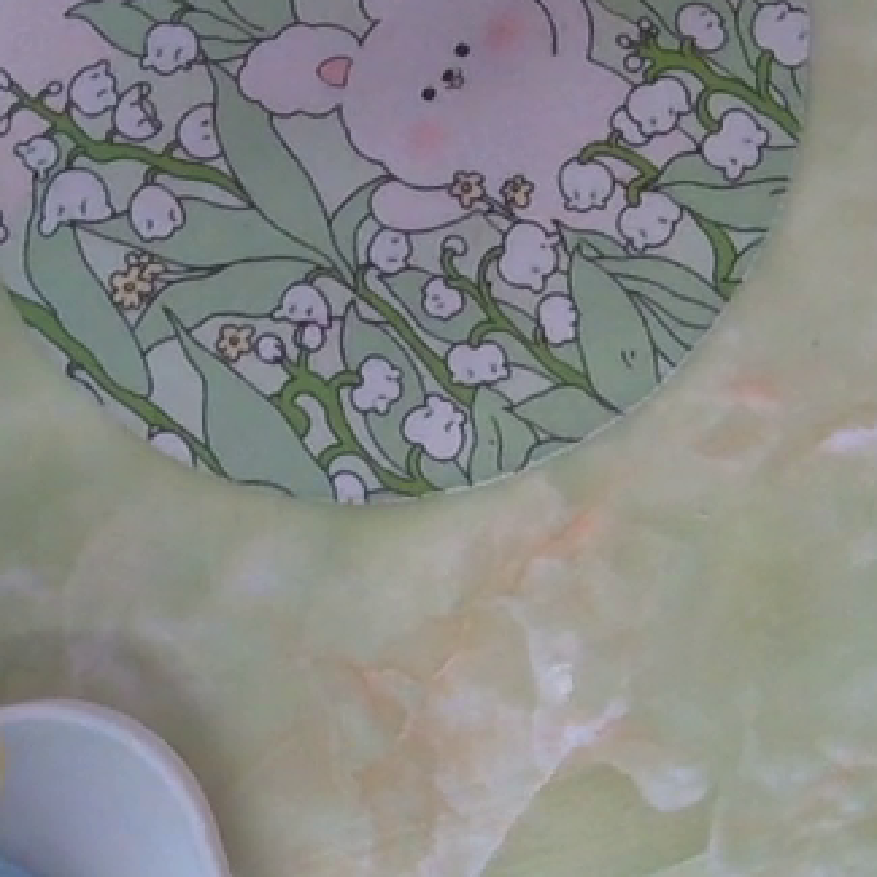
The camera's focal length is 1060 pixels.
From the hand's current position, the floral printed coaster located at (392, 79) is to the left.
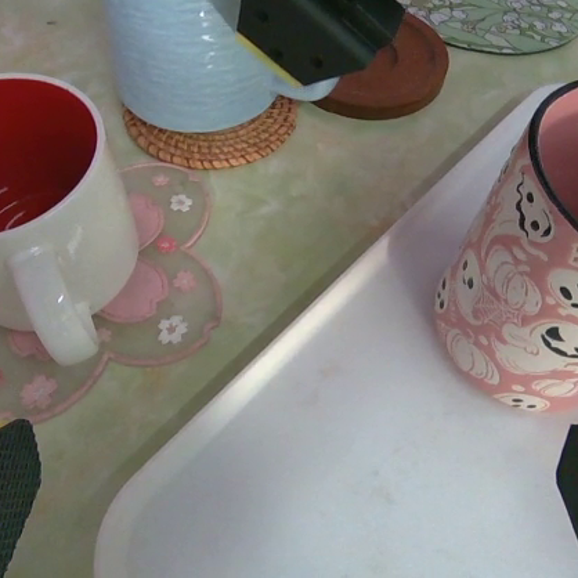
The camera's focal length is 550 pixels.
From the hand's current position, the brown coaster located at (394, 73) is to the right.
